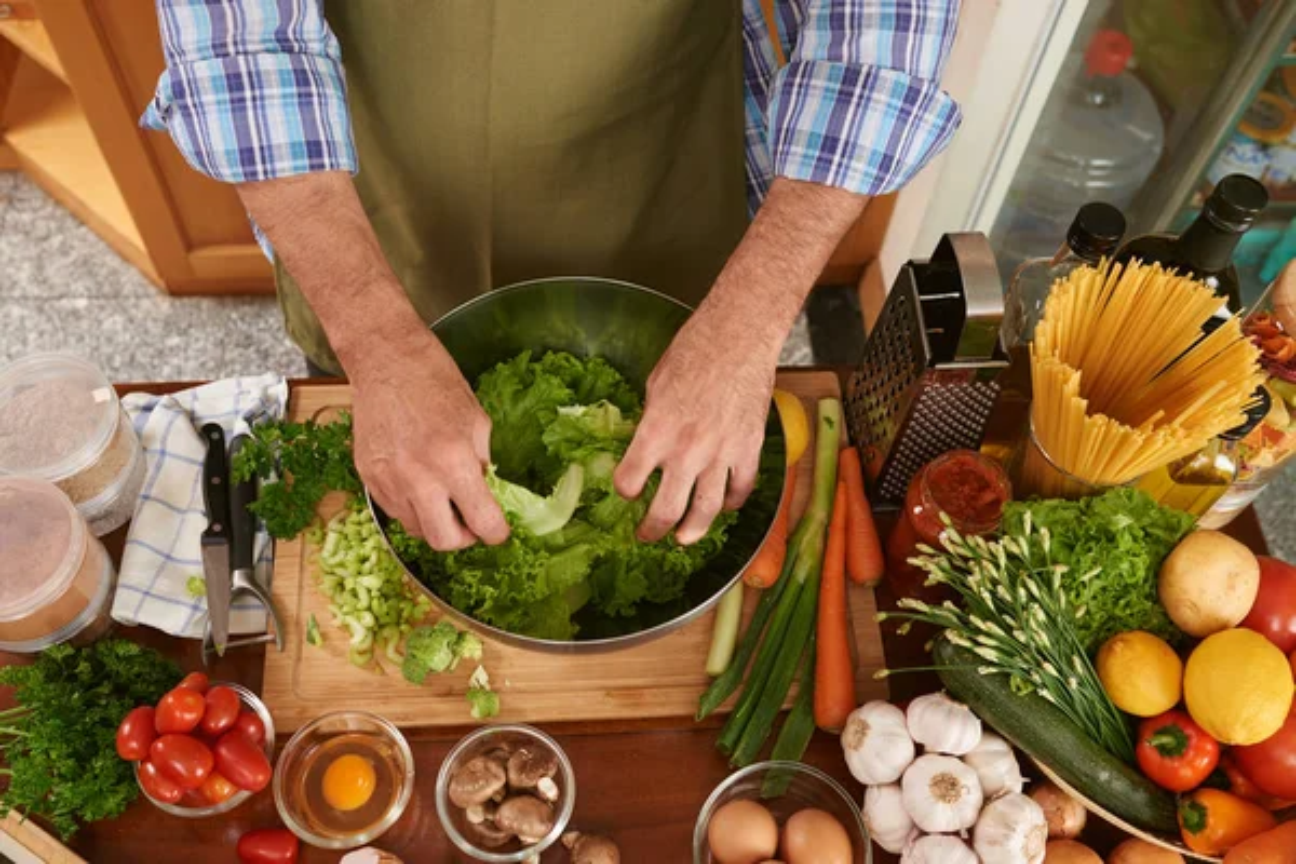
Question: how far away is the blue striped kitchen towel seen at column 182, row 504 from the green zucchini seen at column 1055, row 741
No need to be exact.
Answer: A straight line from the green zucchini seen at column 1055, row 741 to the blue striped kitchen towel seen at column 182, row 504 would be 69 centimetres long.

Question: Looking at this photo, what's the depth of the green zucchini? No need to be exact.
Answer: The estimated depth of the green zucchini from the camera is 111 centimetres.

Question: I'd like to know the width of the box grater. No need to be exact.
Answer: To grasp the box grater, the gripper must open about 10 centimetres.

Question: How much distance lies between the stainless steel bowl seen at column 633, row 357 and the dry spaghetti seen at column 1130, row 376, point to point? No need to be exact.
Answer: In the real scene, the stainless steel bowl seen at column 633, row 357 and the dry spaghetti seen at column 1130, row 376 are separated by 39 centimetres, point to point.

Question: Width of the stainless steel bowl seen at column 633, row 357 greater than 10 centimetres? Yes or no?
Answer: yes

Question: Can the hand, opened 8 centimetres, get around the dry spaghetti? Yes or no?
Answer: no

